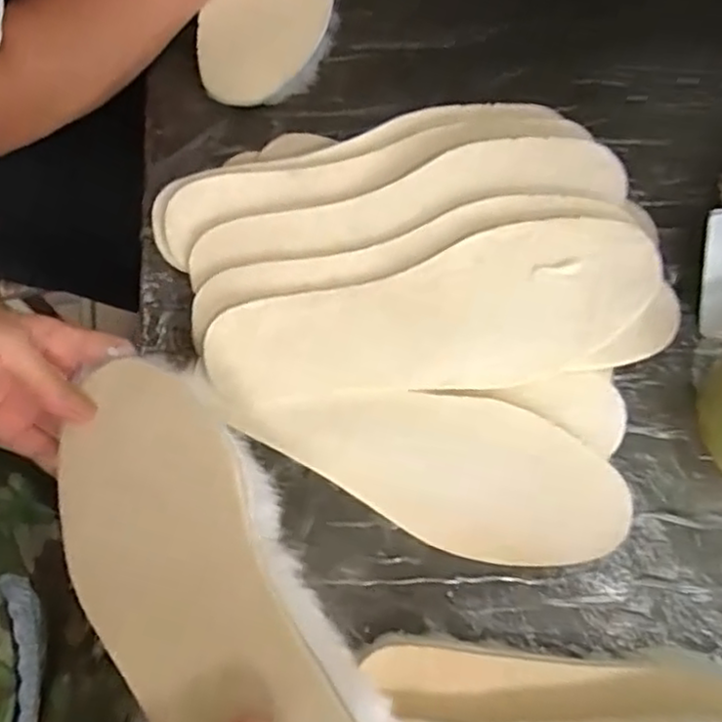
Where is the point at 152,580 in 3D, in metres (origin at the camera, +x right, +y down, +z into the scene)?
(-0.092, 0.097, 0.302)

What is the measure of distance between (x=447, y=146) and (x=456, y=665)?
0.317 metres

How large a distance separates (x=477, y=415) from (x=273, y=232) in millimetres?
174

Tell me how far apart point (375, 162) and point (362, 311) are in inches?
3.89

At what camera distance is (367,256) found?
44.3cm

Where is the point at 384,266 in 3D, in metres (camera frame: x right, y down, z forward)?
(0.015, -0.059, 0.442)

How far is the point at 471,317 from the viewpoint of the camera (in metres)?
0.437

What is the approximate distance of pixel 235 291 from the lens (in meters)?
0.444

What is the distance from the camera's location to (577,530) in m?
0.427

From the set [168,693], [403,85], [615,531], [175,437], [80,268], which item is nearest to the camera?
[168,693]

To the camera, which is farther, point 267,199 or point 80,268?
point 80,268

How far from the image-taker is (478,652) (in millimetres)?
388

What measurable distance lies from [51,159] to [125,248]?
99 millimetres

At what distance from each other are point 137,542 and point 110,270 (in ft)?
1.355

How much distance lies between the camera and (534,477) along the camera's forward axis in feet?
1.416

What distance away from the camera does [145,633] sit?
0.952 feet

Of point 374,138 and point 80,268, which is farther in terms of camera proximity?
point 80,268

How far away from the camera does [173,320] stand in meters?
0.484

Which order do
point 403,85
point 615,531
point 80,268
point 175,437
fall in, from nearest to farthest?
point 175,437
point 615,531
point 403,85
point 80,268

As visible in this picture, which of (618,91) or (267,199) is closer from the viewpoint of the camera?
(267,199)

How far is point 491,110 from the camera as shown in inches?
18.67

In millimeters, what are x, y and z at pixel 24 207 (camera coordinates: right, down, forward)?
(-311, -142, 638)

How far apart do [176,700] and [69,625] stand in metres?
0.233
